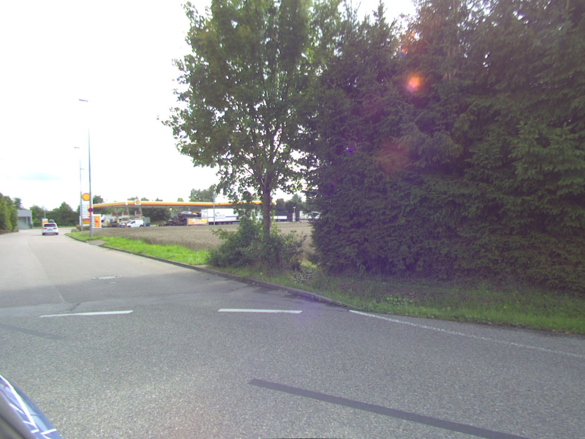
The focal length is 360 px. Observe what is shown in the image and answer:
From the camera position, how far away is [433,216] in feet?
25.7

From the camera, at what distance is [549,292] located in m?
6.92

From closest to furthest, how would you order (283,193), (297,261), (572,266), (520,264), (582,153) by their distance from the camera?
(582,153) → (572,266) → (520,264) → (297,261) → (283,193)

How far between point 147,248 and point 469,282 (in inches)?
681

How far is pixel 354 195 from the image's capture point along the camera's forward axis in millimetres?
8387

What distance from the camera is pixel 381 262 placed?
897 cm

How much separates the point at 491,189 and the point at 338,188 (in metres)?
3.26

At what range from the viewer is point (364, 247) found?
8739 mm

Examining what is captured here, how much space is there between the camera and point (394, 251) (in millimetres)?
8265

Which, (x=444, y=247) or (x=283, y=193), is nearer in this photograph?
(x=444, y=247)

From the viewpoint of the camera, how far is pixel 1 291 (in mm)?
9455

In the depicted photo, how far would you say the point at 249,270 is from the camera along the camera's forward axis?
11.0 meters

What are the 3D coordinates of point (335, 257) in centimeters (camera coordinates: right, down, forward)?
(111, 93, 925)

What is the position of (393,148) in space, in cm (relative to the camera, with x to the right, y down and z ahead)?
(242, -164, 861)

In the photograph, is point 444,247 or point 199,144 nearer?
point 444,247

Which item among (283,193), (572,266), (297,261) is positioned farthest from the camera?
(283,193)

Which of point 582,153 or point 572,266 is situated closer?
point 582,153

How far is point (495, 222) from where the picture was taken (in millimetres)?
7326

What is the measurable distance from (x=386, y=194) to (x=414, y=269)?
6.32 ft

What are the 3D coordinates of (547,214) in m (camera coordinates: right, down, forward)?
(4.87, -0.08, 6.77)

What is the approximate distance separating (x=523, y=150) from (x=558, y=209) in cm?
141

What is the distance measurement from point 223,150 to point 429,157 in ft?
20.5

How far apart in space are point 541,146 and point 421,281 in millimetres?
3642
